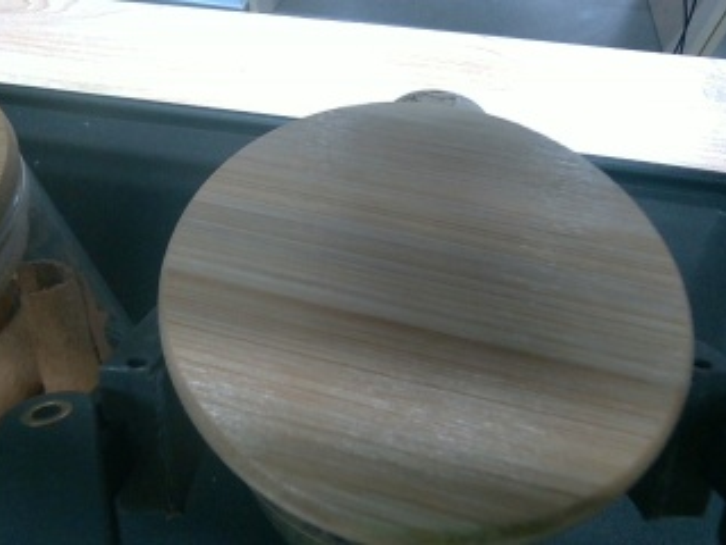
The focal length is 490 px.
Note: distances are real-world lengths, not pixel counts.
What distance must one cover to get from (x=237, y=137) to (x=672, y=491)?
0.180 m

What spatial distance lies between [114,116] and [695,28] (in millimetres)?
1455

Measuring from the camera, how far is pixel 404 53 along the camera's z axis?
26.1 centimetres

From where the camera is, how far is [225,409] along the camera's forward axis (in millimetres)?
61

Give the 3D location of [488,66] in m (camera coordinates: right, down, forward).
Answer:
(0.065, -0.106, 0.256)

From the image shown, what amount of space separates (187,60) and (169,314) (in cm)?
22.5

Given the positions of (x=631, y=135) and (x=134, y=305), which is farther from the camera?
(x=631, y=135)

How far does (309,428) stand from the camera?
6.0cm

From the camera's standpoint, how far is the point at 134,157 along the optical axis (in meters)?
0.188

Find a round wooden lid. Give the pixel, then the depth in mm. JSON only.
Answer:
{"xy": [423, 307], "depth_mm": 71}

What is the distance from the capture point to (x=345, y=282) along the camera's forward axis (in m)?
0.073

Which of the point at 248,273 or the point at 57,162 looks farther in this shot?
the point at 57,162

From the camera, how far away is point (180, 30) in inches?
10.48

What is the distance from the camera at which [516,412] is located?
6.3 centimetres

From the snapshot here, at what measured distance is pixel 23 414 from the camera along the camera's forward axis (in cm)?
6.5

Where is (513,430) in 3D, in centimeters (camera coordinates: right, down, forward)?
(1.9, 2.0, 6.2)

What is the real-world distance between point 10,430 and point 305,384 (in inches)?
1.53

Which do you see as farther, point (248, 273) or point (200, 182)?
point (200, 182)
